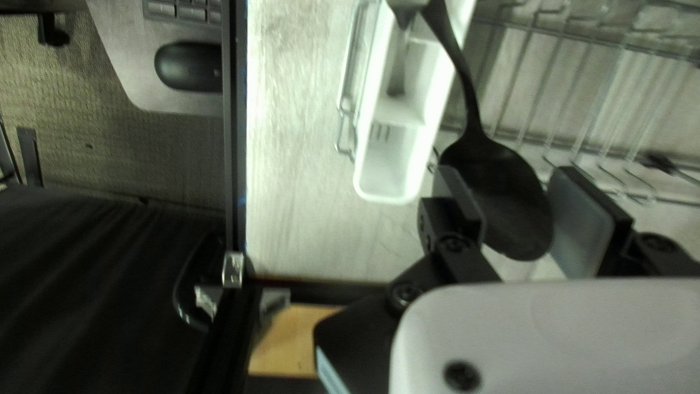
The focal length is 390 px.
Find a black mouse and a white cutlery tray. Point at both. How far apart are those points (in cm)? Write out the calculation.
Black mouse: at (191, 66), depth ≈ 51.6 cm
White cutlery tray: at (391, 175), depth ≈ 28.0 cm
Offset across the image ≈ 28.0 cm
Depth offset = 51.6 - 28.0 = 23.6 cm
Distance = √(offset across the image² + depth offset²) = √(28.0² + 23.6²) = 36.6 cm
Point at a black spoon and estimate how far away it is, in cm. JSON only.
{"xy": [506, 197], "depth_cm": 15.1}
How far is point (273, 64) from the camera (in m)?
0.322
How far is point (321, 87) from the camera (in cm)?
33.1
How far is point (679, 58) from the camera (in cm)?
32.6
